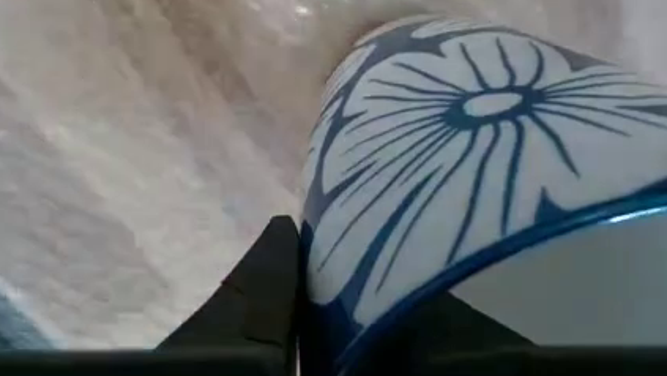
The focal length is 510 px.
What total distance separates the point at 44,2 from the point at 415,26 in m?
0.103

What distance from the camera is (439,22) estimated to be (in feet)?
0.454

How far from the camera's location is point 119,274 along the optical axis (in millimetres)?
172

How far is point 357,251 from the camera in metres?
0.072

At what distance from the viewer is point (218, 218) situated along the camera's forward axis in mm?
172

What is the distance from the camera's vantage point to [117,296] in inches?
6.94

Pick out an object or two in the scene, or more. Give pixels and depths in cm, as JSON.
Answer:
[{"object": "mug", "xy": [506, 169], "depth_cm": 7.1}]

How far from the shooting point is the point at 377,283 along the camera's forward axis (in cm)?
6.6

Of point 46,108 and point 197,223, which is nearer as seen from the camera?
point 46,108

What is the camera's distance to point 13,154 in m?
0.146

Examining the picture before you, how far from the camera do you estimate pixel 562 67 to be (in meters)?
0.093

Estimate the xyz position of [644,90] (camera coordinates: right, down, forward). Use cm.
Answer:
(4.6, -1.5, 8.2)

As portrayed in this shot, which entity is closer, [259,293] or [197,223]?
[259,293]

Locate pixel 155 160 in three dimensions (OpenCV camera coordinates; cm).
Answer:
(-5.7, -0.9, 15.8)

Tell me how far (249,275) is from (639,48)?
164 mm

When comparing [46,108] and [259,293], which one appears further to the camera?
[46,108]

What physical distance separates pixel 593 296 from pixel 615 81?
0.055 metres

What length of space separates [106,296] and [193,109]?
0.076 meters
